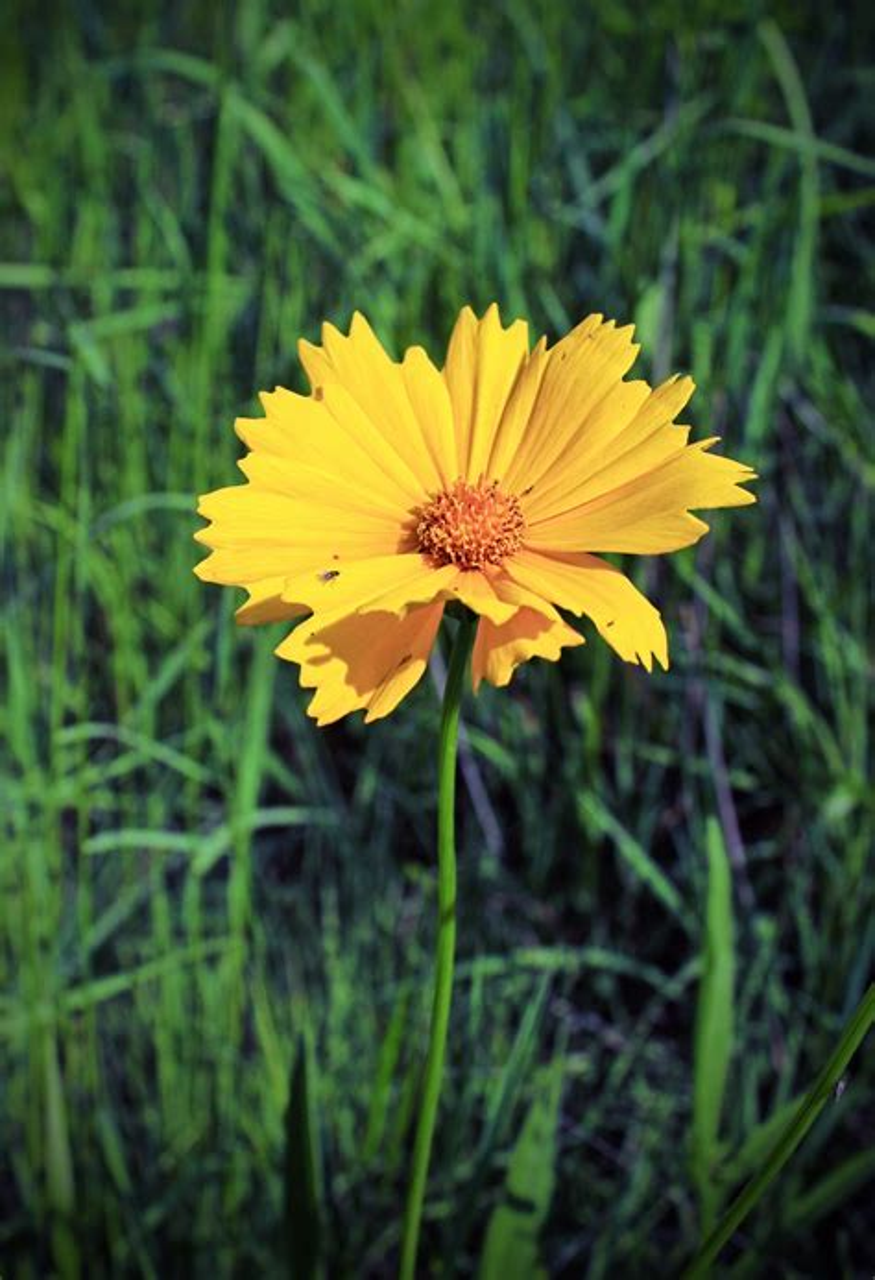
Jaw opening for the grass blade at (711, 1022)? [centimetres]
Answer:
0.4 centimetres.
How far should the jaws open to grab the flower disc floret? [centimetres]
Answer:
1.1 centimetres.
So how far away from us is the yellow petal at (650, 507) in this picture?
a: 22.9 centimetres
b: 5.9 centimetres
c: 11.6 centimetres
d: 3.0 centimetres
Answer:
a: 22.9 centimetres
How long is the yellow petal at (650, 507)?
a: 1.3 centimetres
b: 2.3 centimetres
Answer:
b: 2.3 centimetres
Longest side of the yellow flower at (456, 505) — how long?
a: 5.7 centimetres
b: 1.7 centimetres
c: 2.5 centimetres
d: 3.8 centimetres
Answer:
a: 5.7 centimetres
